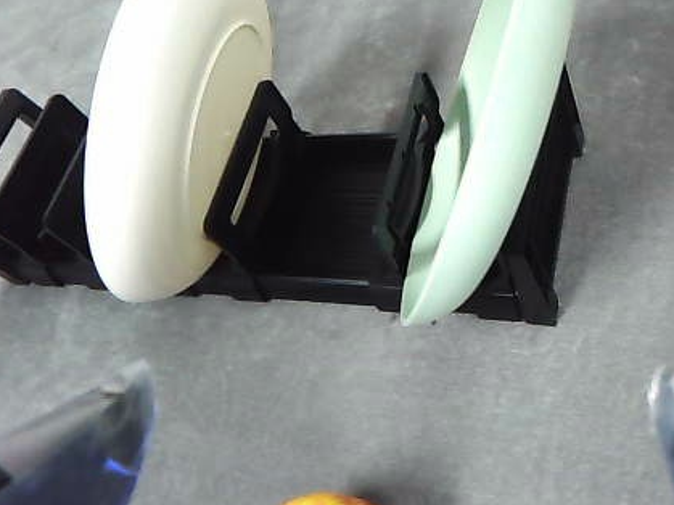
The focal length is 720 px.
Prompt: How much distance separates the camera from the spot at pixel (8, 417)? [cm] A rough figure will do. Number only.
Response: 49

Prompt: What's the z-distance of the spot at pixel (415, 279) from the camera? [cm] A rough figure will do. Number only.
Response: 37

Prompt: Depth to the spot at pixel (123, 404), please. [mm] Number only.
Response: 117

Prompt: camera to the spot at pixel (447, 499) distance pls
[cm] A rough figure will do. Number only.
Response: 34

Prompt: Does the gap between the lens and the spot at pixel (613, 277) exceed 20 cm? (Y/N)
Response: Y

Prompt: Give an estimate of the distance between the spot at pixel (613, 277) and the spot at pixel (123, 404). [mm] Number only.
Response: 298

